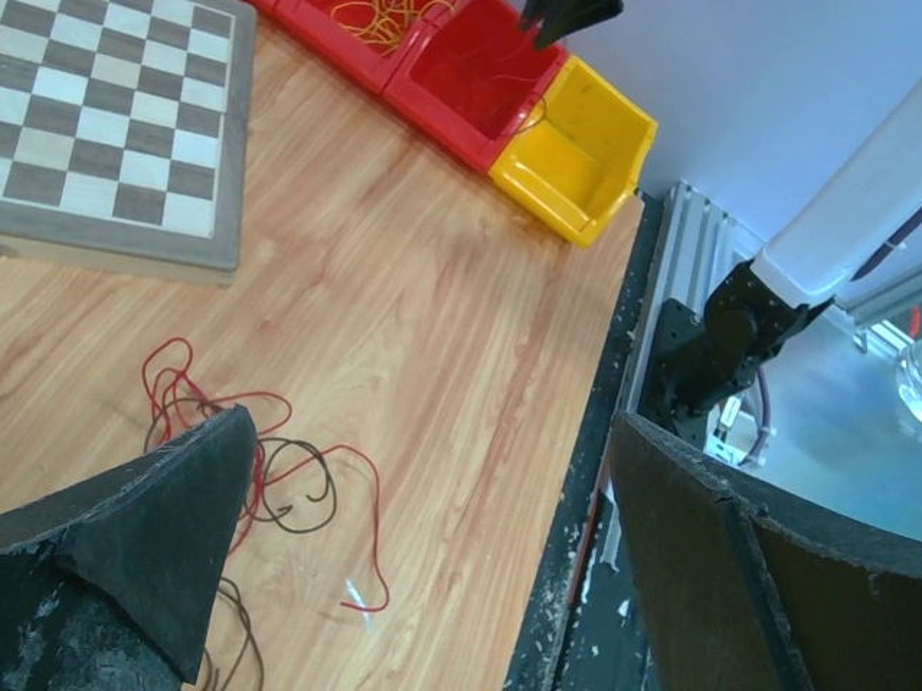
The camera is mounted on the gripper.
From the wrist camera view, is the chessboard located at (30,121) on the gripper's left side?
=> Yes.
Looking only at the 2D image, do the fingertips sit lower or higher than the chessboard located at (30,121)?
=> Lower.
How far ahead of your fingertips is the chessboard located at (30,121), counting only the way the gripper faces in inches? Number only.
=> 12
